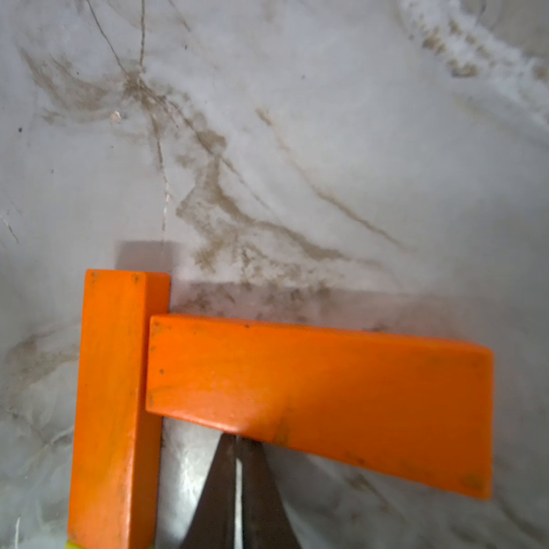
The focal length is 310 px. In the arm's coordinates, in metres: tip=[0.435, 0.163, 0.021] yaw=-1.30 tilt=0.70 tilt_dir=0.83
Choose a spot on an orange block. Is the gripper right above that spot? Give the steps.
Orange block: at (320, 404)
Going straight down, the gripper lands at: (242, 447)
Offset right in the image ≈ 0.027 m
Offset up in the image ≈ 0.018 m
Image right, in the arm's axes = (cos(yaw), sin(yaw)) = (cos(-1.30), sin(-1.30)) = (0.267, -0.964)
Image up, in the arm's axes = (-sin(yaw), cos(yaw)) = (0.964, 0.267)
Move = offset right × image right + offset up × image up = 0.027 × (0.267, -0.964) + 0.018 × (0.964, 0.267) = (0.025, -0.021) m
Target = tip + move = (0.435, 0.163) + (0.025, -0.021) = (0.460, 0.142) m
Distance to move = √(0.025² + (-0.021)²) = 0.033 m
Lined up (within 0.02 m)? 0.033 ≥ 0.02, so no
